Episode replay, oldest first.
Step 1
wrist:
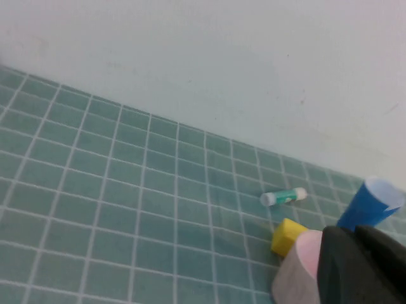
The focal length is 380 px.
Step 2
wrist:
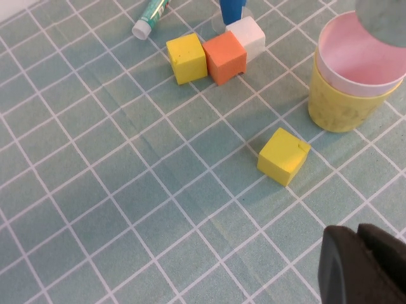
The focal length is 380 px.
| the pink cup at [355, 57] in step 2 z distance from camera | 336 mm |
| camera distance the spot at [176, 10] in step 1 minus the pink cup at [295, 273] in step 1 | 116 mm |
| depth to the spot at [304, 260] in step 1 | 414 mm |
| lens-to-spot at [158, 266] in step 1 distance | 430 mm |
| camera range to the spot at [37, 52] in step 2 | 475 mm |
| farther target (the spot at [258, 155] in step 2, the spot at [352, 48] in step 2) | the spot at [258, 155] in step 2 |
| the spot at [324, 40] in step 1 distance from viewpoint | 573 mm |
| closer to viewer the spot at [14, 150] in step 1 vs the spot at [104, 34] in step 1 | the spot at [14, 150] in step 1 |
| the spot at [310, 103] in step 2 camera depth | 387 mm |
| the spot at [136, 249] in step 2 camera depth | 366 mm |
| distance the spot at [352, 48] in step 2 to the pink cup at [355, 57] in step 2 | 8 mm |
